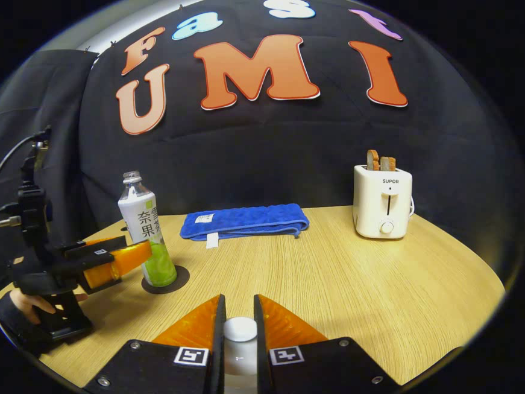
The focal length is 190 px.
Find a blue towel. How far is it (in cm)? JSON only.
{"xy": [266, 220], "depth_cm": 56.2}
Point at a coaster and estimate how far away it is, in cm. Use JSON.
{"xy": [182, 274], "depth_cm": 36.0}
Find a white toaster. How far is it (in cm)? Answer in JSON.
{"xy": [383, 206], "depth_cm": 34.3}
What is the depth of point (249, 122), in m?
0.588
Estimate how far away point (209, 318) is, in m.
0.109
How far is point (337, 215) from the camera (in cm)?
57.9
